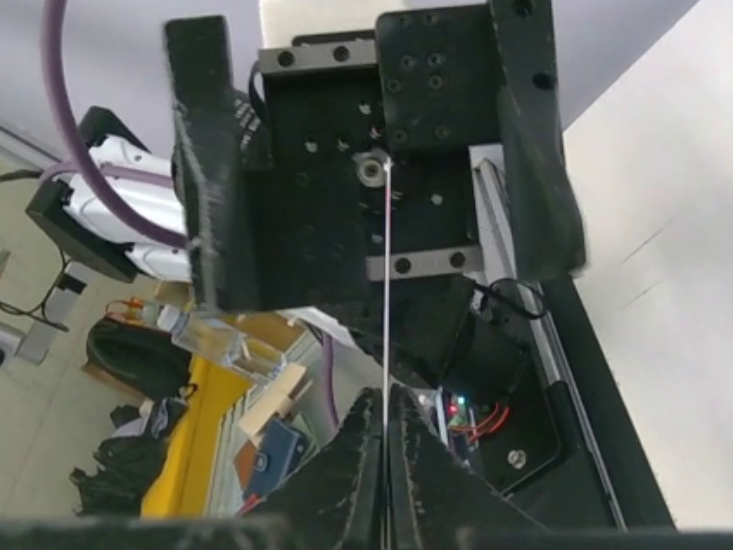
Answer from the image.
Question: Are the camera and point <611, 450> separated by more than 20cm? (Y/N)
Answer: Y

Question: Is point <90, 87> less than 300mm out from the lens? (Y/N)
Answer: N

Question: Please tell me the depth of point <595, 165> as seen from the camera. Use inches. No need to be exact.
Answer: 23in

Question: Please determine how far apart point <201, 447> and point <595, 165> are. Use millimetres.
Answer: 2189mm

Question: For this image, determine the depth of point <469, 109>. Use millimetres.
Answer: 237mm

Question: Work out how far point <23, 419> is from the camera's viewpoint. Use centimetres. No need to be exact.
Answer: 254cm

